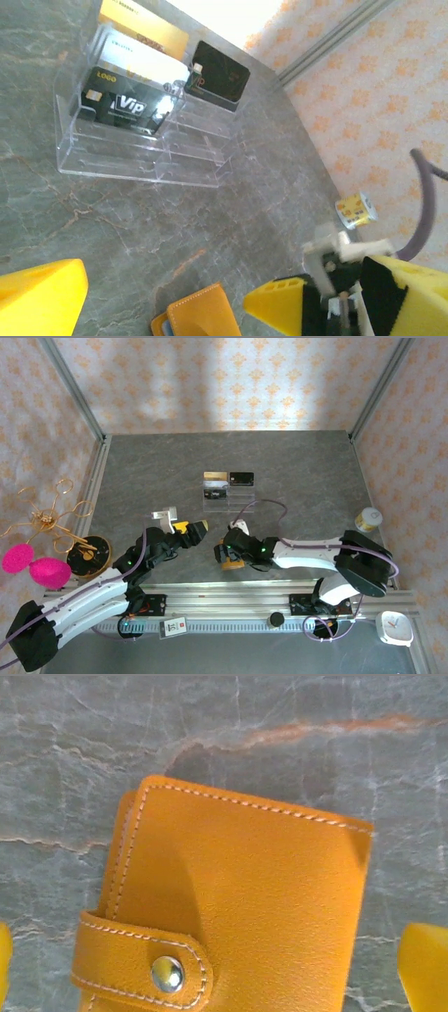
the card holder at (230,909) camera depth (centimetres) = 11
